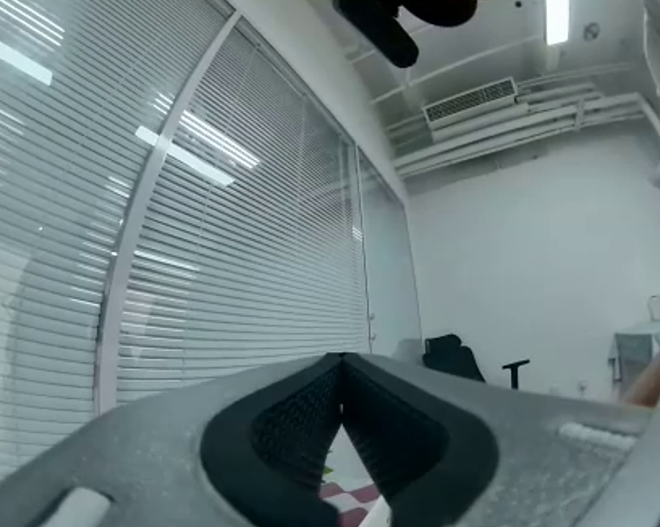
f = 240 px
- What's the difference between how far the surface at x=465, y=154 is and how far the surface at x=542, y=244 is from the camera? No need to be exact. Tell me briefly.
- That's about 0.3 metres.
